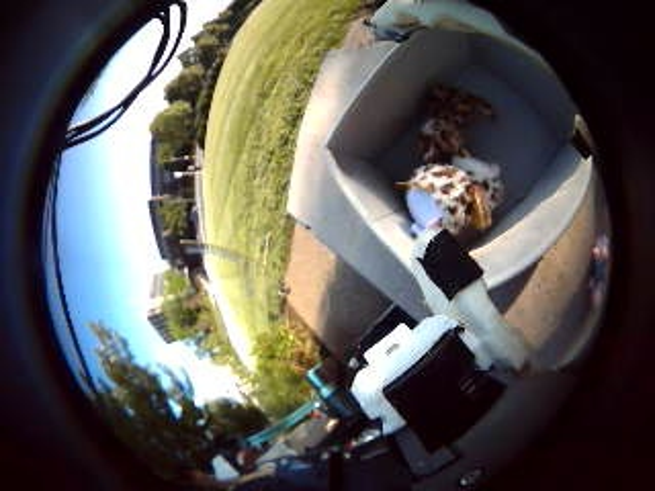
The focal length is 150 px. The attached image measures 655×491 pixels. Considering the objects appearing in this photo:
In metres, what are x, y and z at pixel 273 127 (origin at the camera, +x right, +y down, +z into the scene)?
(-0.586, -1.268, 1.426)

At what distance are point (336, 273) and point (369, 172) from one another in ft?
3.53

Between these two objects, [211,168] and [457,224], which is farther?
[211,168]

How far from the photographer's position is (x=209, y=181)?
406.8cm

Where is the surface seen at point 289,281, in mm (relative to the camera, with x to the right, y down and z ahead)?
(-448, 483, 1852)

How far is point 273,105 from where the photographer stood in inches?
53.32

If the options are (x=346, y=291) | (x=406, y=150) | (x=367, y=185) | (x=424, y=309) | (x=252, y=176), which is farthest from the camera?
(x=252, y=176)

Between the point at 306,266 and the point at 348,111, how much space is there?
1.46 meters

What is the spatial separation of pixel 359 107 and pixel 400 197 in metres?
0.15

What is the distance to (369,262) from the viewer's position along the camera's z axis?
37.4 centimetres

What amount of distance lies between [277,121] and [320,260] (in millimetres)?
1527

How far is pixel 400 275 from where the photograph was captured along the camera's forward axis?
322 millimetres

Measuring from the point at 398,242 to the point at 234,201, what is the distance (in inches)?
137.66

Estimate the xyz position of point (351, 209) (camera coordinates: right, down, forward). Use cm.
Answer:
(6.1, -7.9, 37.4)

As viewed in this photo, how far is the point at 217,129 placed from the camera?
3.10 m

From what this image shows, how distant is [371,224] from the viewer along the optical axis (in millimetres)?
162

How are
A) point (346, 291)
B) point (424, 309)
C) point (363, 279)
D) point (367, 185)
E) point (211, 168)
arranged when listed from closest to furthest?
1. point (367, 185)
2. point (424, 309)
3. point (363, 279)
4. point (346, 291)
5. point (211, 168)

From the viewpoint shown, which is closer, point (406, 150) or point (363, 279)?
point (406, 150)

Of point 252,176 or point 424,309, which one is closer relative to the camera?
point 424,309

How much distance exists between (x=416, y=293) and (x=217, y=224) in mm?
5108

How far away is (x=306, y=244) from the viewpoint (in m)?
1.45

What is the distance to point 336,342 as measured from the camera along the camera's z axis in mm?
1471

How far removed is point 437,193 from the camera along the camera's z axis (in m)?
0.13
